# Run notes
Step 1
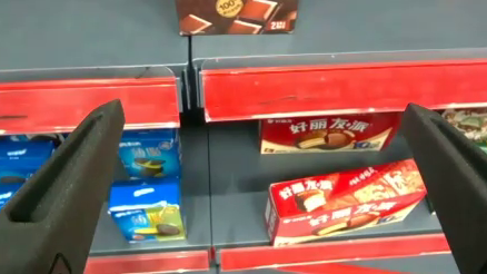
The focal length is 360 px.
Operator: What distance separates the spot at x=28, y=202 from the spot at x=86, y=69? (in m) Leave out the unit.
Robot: 0.211
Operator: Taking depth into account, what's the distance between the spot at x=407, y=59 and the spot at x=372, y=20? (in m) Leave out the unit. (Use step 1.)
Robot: 0.048
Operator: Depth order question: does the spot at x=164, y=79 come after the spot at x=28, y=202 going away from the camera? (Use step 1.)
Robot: yes
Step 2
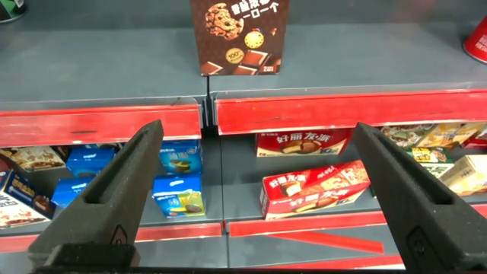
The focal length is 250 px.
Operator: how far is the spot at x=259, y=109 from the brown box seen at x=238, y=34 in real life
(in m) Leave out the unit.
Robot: 0.087
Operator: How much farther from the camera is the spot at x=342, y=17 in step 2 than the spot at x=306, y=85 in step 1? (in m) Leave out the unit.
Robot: 0.095
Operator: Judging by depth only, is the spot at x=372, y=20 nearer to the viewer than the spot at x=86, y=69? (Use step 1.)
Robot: no
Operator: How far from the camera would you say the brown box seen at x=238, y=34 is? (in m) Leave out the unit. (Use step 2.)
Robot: 0.260
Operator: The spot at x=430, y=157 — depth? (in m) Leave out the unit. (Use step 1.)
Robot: 0.109
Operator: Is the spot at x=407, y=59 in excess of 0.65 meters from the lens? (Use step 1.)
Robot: no
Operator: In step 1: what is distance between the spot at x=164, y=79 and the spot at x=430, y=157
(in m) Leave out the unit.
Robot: 0.212
